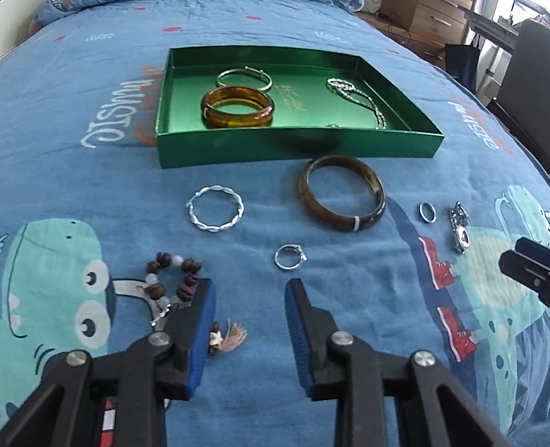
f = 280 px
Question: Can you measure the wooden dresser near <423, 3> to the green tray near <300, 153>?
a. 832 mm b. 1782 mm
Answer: b

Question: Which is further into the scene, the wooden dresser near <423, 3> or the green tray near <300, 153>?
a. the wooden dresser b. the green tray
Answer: a

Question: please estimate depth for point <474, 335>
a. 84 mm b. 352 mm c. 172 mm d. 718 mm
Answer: c

